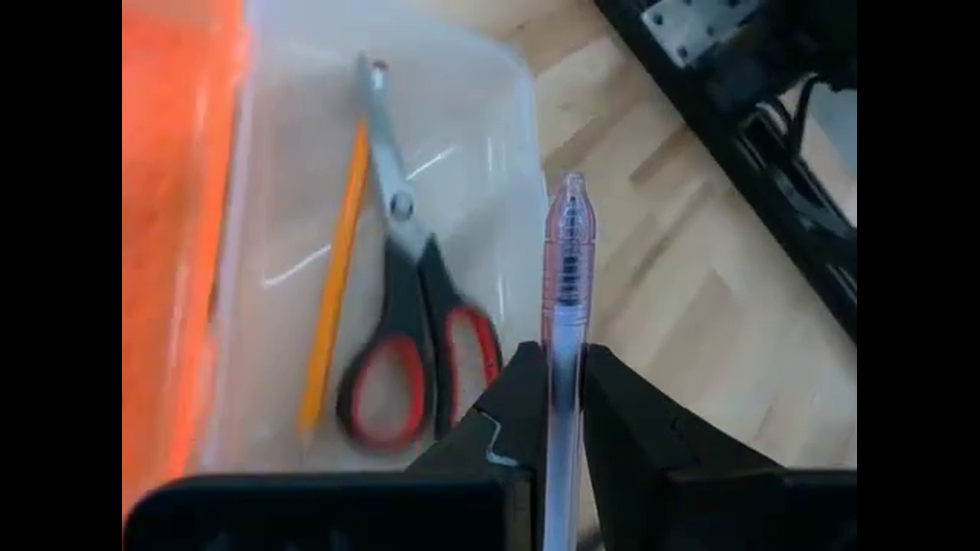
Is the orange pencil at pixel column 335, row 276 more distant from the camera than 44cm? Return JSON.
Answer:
{"result": false}
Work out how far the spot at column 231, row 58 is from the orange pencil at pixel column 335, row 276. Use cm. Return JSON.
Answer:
{"result_cm": 11.6}
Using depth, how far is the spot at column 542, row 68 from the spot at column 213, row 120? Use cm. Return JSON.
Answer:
{"result_cm": 22.8}
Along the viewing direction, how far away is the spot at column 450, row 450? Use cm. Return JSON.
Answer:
{"result_cm": 6.3}
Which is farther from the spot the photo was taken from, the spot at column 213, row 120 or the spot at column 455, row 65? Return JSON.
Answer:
{"result": "spot at column 455, row 65"}
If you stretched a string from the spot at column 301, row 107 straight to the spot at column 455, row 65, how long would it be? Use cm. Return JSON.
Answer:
{"result_cm": 11.2}
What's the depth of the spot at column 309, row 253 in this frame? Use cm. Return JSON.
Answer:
{"result_cm": 24.7}
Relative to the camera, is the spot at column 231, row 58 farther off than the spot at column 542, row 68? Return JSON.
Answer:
{"result": false}
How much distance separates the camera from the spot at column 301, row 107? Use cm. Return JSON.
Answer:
{"result_cm": 27.1}
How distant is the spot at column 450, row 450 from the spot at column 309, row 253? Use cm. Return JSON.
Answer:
{"result_cm": 20.4}
